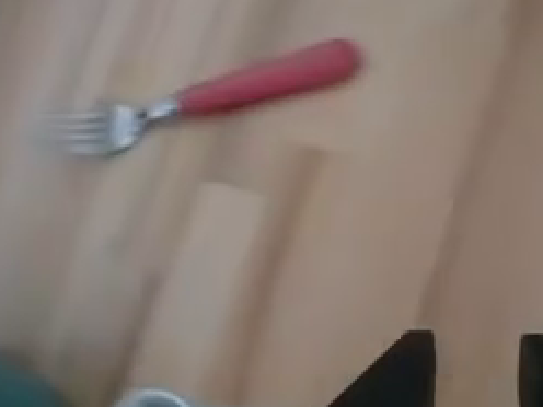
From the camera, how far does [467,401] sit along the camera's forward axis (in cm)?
24.6

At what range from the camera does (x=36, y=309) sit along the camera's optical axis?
40.6cm

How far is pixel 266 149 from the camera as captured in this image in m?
0.338

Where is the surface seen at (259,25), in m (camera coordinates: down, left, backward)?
(-0.087, 0.004, -0.363)

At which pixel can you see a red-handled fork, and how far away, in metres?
[211,86], 0.361 metres

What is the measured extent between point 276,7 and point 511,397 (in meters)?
0.219

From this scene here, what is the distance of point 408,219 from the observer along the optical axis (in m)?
0.282

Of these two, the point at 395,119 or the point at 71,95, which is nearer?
the point at 395,119

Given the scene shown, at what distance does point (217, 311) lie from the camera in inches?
12.97

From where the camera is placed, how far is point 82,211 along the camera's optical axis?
40.5 cm

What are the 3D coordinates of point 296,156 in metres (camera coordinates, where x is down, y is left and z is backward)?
(-0.021, -0.013, -0.326)

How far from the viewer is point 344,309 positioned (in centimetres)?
28.9

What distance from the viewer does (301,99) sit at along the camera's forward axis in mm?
333

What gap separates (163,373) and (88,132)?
148 mm

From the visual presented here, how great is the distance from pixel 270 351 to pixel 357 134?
10.0 centimetres

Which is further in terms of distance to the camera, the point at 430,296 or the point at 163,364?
the point at 163,364

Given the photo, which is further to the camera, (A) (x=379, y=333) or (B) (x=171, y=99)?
(B) (x=171, y=99)

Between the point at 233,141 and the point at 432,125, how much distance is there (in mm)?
105
